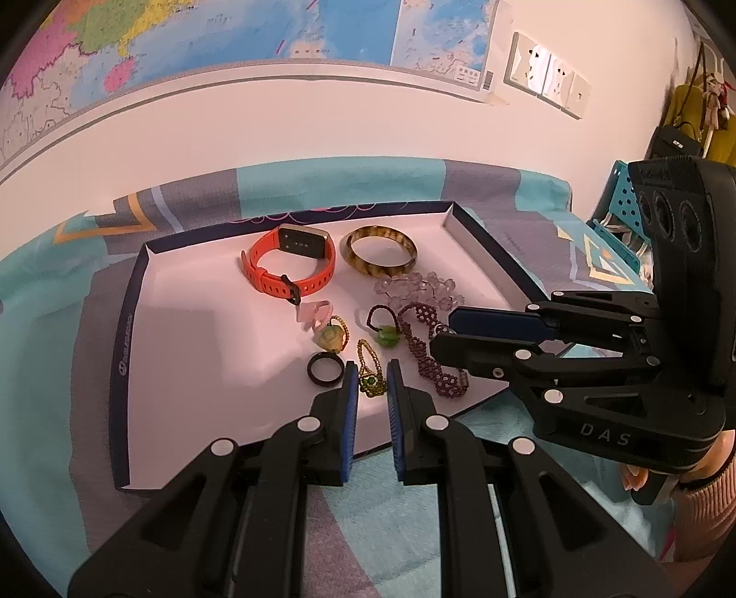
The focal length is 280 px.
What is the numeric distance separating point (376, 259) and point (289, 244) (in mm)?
74

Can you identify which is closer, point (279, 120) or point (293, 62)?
point (293, 62)

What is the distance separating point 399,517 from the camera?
11.1 cm

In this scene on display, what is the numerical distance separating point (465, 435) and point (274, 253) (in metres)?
0.203

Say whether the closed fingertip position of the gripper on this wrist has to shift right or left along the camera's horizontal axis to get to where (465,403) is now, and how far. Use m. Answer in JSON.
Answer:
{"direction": "right", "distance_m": 0.059}

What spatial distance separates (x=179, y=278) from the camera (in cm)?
19.2

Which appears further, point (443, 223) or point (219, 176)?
point (443, 223)

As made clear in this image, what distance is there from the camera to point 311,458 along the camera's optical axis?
68mm

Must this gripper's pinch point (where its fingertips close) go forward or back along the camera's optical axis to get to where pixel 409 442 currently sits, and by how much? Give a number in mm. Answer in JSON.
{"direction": "back", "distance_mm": 57}

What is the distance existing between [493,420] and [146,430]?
212 mm

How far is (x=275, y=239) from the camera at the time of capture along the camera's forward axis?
219 millimetres

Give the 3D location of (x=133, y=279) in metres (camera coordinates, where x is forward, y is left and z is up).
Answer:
(0.151, 0.171, 0.013)

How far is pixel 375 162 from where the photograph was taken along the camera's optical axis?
0.301 metres

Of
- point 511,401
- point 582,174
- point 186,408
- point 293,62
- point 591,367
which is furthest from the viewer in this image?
point 582,174

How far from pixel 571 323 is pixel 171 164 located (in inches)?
13.95

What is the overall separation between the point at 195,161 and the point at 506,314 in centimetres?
30.1

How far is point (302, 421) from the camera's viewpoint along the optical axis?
0.078 metres

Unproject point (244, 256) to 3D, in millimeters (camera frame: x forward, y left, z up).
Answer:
(195, 94, 30)

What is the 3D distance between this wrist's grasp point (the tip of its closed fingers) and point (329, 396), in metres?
0.037

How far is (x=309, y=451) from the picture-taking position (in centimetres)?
7.0

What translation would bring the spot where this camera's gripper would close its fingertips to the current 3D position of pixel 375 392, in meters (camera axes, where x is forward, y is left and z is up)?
(0.002, -0.003, -0.011)

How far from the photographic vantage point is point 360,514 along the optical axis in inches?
4.37

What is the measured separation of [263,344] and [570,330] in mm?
183

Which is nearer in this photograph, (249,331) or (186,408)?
(186,408)

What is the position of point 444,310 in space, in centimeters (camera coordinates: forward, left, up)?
(20.9, -5.6, -1.0)

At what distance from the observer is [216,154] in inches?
9.02

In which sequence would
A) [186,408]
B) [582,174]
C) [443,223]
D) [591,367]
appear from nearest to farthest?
[591,367], [186,408], [443,223], [582,174]
